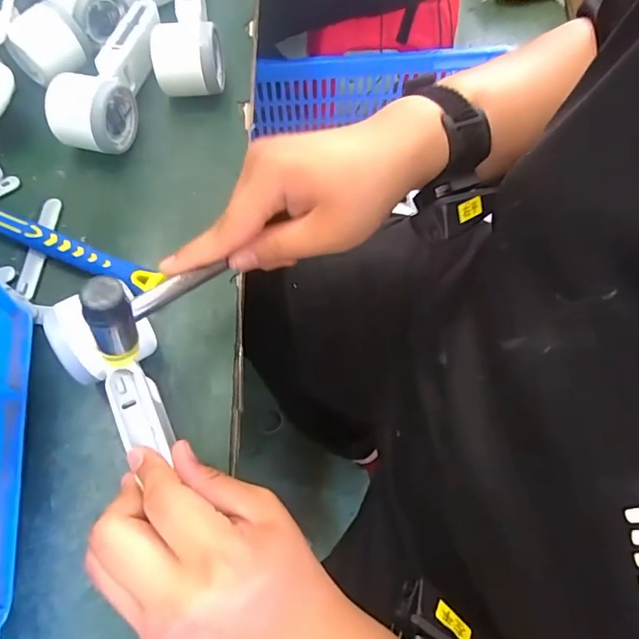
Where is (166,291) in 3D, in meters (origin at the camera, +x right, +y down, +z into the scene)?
(-0.091, -0.017, 0.286)

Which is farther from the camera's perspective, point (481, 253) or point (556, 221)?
point (481, 253)

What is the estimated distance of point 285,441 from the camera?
1.051 m

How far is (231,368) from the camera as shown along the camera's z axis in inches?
13.91

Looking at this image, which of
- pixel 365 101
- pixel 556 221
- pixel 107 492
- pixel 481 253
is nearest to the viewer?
pixel 556 221

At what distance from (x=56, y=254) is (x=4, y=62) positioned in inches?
7.86

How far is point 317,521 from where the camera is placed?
0.955 metres

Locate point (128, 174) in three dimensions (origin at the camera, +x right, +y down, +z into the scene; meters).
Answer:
(-0.169, -0.127, 0.421)

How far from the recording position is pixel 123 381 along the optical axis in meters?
0.293

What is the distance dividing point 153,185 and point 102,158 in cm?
5.8

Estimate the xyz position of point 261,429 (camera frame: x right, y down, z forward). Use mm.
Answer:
(-127, 239, 1058)

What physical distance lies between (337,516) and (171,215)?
0.763 meters

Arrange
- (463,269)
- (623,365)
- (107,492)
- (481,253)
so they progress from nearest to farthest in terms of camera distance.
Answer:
(623,365) → (107,492) → (481,253) → (463,269)

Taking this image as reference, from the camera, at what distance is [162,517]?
23.9cm

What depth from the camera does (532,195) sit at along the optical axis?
0.288 meters

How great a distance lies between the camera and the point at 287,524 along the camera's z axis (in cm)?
27.2

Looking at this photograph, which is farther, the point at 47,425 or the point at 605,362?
the point at 47,425

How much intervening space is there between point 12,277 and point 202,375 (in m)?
0.175

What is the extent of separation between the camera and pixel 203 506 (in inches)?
9.66

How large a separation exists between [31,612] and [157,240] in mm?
262

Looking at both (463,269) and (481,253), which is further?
(463,269)

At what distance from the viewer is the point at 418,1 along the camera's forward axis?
3.015ft

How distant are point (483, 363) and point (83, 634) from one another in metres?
0.300
